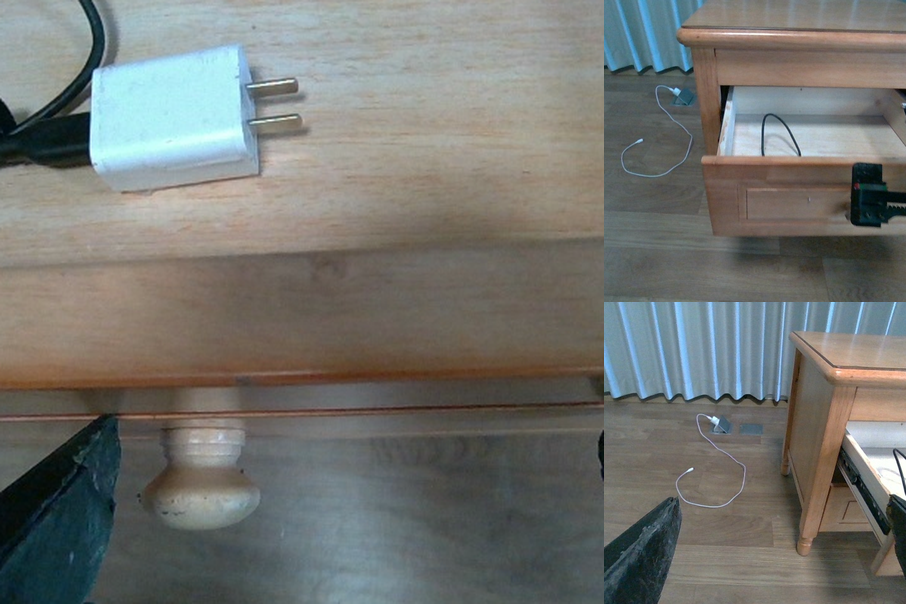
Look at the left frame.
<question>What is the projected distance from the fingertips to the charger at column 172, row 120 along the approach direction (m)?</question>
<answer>0.071 m.</answer>
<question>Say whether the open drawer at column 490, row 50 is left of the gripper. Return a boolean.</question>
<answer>false</answer>
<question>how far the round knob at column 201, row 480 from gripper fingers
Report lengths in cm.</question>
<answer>Roughly 2.6 cm.</answer>
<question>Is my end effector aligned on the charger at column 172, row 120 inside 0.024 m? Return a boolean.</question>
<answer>false</answer>
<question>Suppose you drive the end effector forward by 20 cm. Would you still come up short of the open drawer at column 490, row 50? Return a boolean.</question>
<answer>false</answer>
